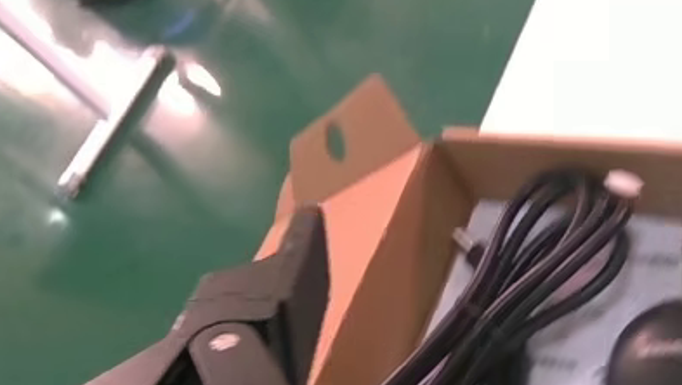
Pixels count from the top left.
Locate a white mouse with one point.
Not in this picture.
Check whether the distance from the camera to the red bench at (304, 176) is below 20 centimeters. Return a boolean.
Not in frame.
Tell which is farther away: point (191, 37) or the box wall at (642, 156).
Point (191, 37).
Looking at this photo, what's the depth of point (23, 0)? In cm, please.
294.9 centimeters.
